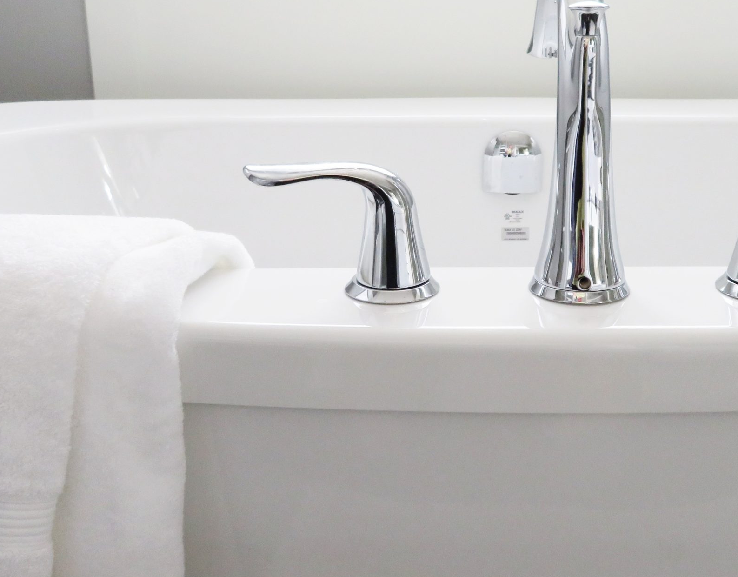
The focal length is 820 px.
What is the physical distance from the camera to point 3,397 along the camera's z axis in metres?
0.44

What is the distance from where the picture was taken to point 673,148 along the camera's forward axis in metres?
1.05

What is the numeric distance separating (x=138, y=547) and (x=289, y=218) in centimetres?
69

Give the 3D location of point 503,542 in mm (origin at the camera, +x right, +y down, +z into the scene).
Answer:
(77, 144, 476)

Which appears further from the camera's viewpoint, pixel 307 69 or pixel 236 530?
pixel 307 69

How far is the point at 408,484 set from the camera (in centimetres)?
47

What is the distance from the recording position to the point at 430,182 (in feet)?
3.59

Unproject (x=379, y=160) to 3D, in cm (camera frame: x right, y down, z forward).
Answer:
(1, -17, 108)

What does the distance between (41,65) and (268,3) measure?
0.38 meters

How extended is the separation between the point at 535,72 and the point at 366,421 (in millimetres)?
905

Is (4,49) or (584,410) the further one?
(4,49)

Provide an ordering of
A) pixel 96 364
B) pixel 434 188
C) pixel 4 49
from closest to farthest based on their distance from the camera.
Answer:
pixel 96 364 < pixel 434 188 < pixel 4 49

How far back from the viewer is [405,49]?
1237 mm

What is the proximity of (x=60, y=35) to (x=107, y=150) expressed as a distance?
331mm

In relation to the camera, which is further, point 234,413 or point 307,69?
point 307,69

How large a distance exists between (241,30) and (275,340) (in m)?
0.91

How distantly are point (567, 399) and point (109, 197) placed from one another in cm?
80

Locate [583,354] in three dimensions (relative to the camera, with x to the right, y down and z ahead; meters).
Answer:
(0.11, 0.03, 0.44)

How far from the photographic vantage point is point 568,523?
1.54ft

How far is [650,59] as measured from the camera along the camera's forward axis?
1.22 m

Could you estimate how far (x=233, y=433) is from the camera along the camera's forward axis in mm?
476

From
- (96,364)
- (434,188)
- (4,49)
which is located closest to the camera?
(96,364)

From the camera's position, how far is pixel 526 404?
0.44m
